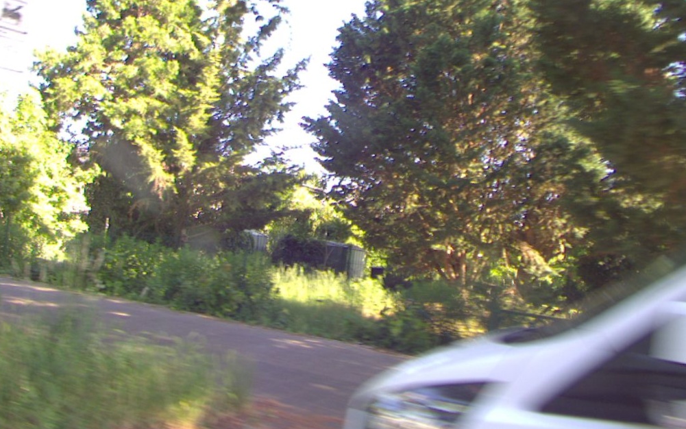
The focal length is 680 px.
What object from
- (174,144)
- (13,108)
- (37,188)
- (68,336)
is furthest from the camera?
(174,144)

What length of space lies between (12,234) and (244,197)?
659 centimetres

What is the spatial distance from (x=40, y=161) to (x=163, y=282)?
6.42 meters

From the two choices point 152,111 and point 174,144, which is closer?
point 152,111

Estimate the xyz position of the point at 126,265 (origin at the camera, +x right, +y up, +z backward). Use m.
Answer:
(-4.36, -0.98, -13.16)

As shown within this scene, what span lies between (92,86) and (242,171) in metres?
5.03

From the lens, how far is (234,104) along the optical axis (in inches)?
810

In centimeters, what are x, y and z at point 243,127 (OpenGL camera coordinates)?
(-290, 239, -1934)

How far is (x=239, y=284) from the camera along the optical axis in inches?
467

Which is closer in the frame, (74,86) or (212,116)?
(74,86)

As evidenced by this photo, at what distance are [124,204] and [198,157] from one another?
6.65 m

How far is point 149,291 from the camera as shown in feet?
38.7

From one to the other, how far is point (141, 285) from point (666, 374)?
12.5m

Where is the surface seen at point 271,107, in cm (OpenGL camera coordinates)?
(-207, 290, -1915)

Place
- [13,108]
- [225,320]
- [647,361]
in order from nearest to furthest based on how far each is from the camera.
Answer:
[647,361], [225,320], [13,108]

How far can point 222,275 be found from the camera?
11.0m

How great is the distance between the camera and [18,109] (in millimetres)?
17991

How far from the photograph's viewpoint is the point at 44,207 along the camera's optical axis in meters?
16.2

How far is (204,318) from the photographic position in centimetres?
1044

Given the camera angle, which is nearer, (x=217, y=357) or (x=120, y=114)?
(x=217, y=357)

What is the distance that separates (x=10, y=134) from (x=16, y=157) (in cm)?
291

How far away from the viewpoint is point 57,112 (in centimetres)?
1959

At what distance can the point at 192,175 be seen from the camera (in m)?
21.8
